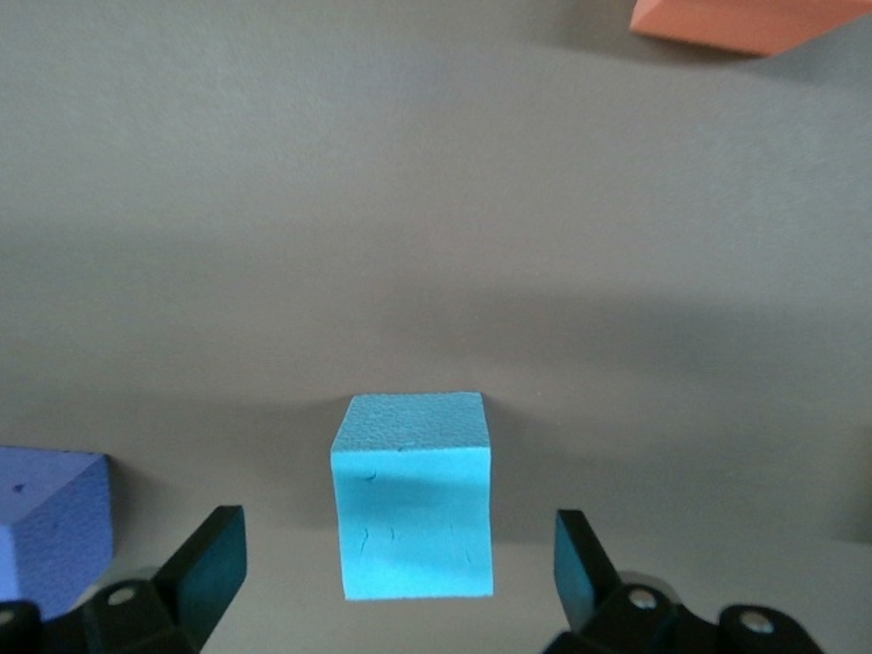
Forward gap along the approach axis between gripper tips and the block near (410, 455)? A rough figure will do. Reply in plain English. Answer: To be level with the block near (410, 455), the gripper must still advance 1 in.
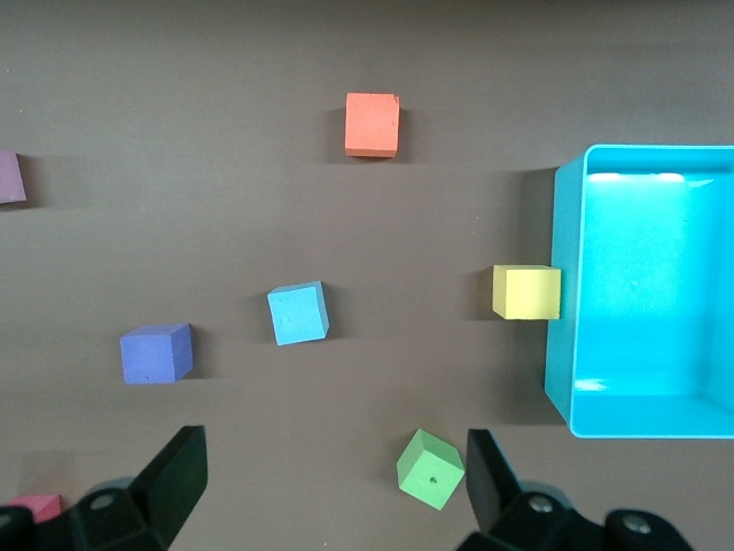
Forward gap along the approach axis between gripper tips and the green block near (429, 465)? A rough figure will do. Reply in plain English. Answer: To be level with the green block near (429, 465), the gripper must still advance 14 in.
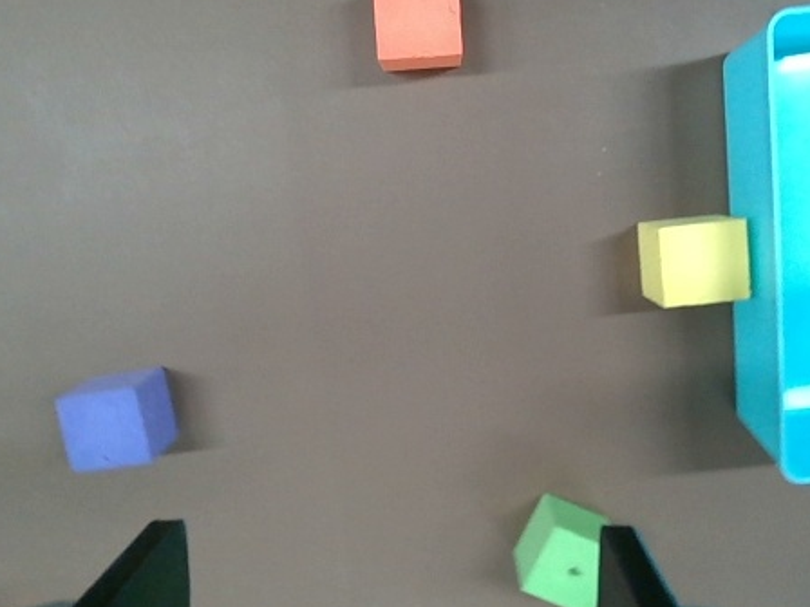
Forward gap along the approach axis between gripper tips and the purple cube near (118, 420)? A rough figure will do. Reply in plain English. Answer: To be level with the purple cube near (118, 420), the gripper must still advance 14 in.
